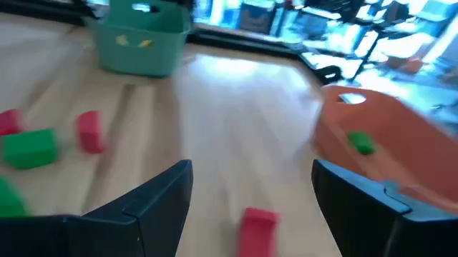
Q1. Between the rounded green block seen at (31,150) and the red block seen at (260,220), which lies closer to the gripper fingers?
A1. red block

